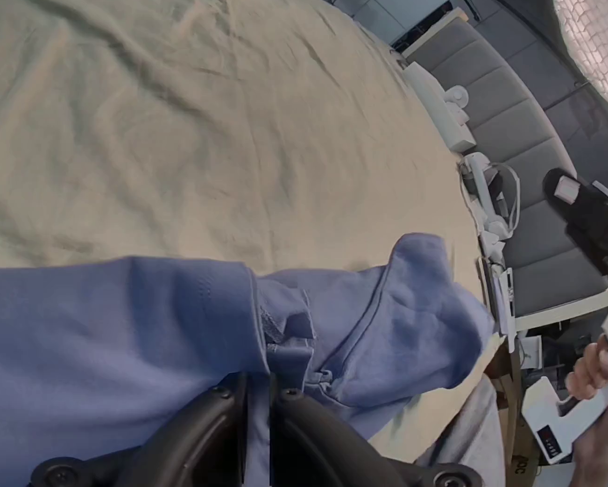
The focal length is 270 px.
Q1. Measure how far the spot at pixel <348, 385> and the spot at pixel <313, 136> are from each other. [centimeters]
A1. Roughly 21.5 cm in a straight line.

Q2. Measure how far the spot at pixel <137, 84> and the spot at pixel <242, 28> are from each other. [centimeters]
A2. Roughly 19.7 cm in a straight line.

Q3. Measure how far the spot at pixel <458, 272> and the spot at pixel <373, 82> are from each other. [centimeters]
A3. Roughly 38.8 cm in a straight line.

